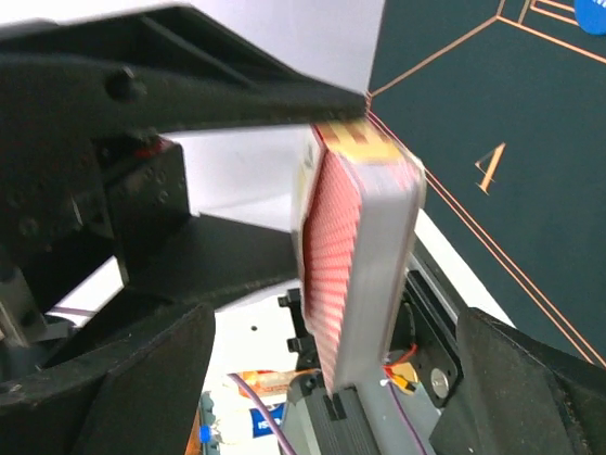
How distant is the blue disc at column 598, row 16 from the gripper fingertips? Report lengths in mm. -> 245
